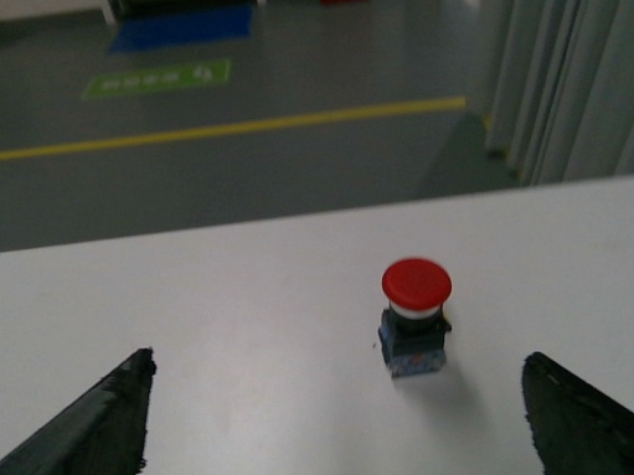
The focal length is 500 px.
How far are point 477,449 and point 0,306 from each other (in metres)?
0.382

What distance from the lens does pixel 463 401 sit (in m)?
0.308

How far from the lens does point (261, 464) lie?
0.284 meters

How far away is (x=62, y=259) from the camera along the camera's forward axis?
439mm

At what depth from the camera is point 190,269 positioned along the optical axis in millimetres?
418

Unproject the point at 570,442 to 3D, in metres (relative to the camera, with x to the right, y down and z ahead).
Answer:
(0.043, 0.035, 0.085)

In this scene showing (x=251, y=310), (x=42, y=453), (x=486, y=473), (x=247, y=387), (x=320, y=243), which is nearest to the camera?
(x=42, y=453)

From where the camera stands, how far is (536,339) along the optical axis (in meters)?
0.342

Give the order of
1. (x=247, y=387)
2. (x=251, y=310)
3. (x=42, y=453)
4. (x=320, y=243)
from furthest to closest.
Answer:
(x=320, y=243) → (x=251, y=310) → (x=247, y=387) → (x=42, y=453)

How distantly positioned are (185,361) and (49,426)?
0.931ft

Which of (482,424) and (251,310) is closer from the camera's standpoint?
(482,424)

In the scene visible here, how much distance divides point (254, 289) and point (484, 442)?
0.199 metres

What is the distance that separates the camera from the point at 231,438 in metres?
0.297

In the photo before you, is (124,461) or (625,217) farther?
(625,217)

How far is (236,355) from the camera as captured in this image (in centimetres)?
34.6

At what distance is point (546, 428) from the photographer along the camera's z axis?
9.1 cm

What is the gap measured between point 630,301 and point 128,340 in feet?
1.214

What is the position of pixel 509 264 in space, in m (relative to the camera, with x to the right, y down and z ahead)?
(0.152, 0.022, 0.401)

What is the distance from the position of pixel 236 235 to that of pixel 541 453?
37.6 cm

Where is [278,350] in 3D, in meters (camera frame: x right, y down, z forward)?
(-0.028, 0.080, 0.347)

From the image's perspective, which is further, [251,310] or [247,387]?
[251,310]

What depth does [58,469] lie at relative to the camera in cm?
6.3
